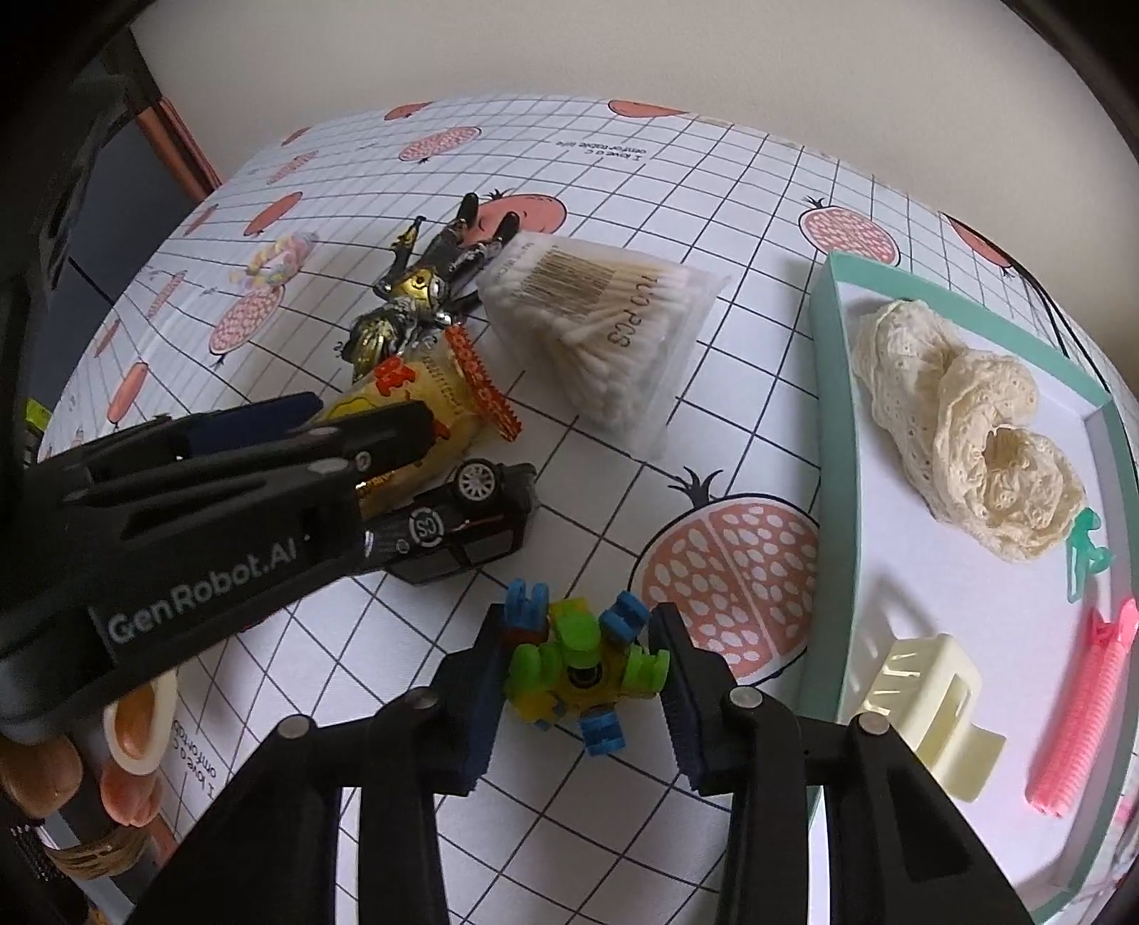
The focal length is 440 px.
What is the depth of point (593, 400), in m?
0.135
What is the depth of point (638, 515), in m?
0.139
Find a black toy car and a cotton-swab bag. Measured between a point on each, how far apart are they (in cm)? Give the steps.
Black toy car: at (468, 521), depth ≈ 11.3 cm
Cotton-swab bag: at (606, 322), depth ≈ 13.3 cm
Gap in the image plane ≈ 7.4 cm
Depth gap = 13.3 − 11.3 = 2.0 cm
Distance = √(gap in the image plane² + depth gap²) = √(7.4² + 2.0²) = 7.7 cm
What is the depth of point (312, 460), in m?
0.078
